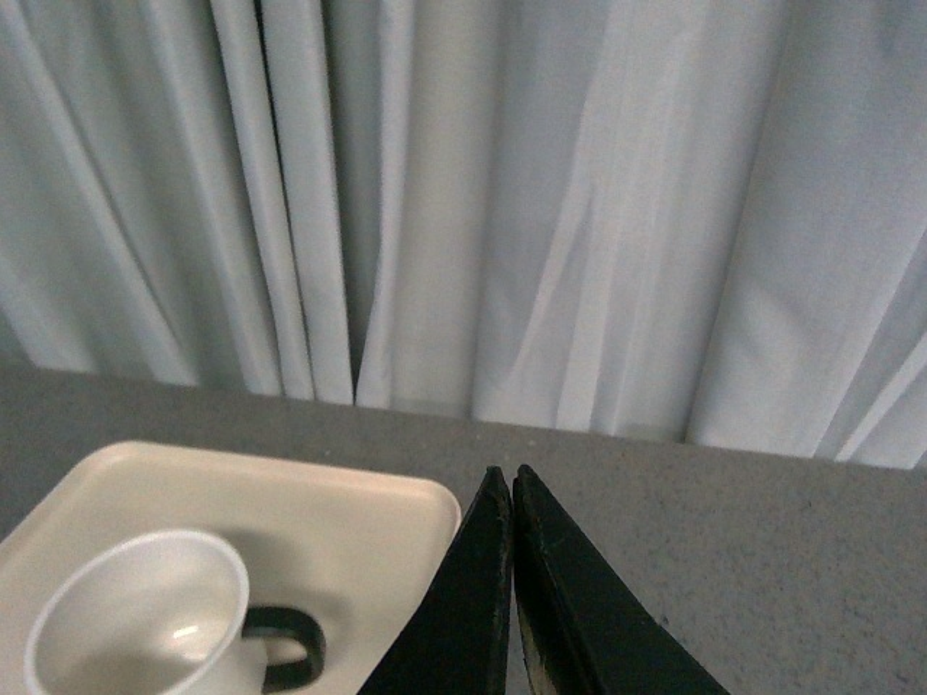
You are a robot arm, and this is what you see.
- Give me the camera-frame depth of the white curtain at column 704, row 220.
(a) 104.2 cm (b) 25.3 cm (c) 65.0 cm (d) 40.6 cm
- d
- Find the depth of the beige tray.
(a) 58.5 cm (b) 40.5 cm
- b
